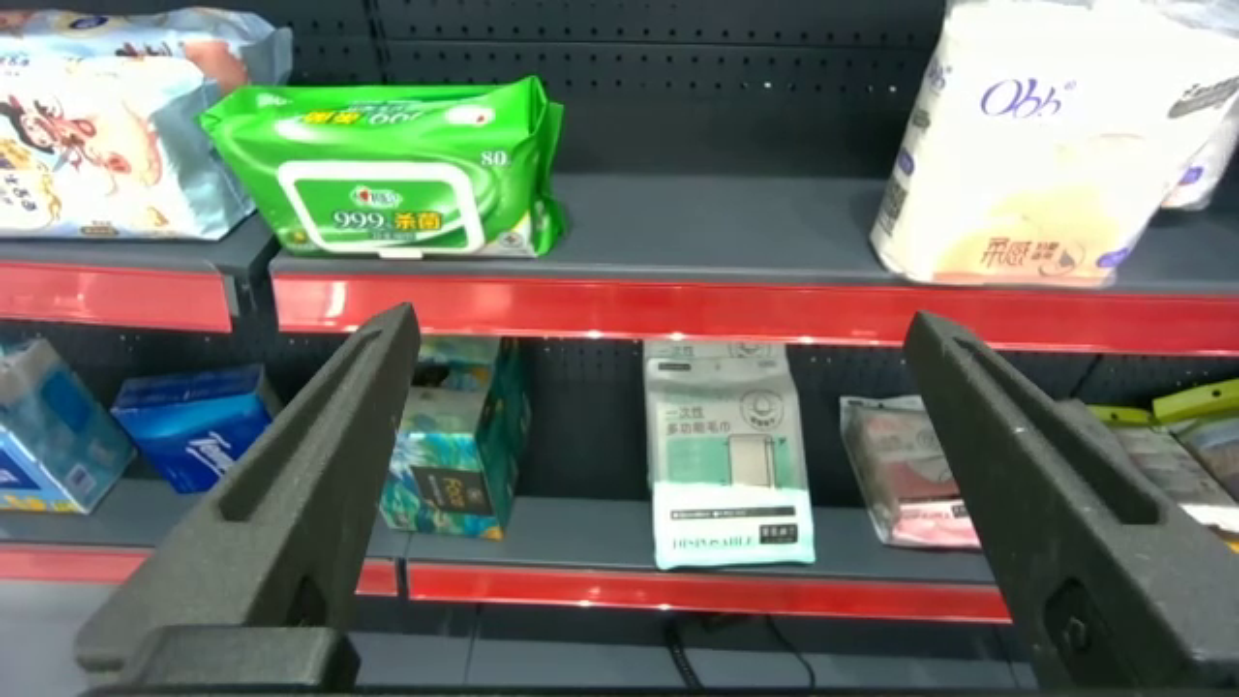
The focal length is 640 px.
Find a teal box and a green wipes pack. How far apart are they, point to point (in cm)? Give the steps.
Teal box: pixel (461, 432), depth ≈ 58.2 cm
Green wipes pack: pixel (390, 171), depth ≈ 36.7 cm
Offset across the image ≈ 17.5 cm
Depth offset = 58.2 − 36.7 = 21.5 cm
Distance = √(offset across the image² + depth offset²) = √(17.5² + 21.5²) = 27.7 cm
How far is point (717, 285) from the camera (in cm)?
41.9
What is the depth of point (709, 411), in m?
0.713
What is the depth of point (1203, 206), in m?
0.479
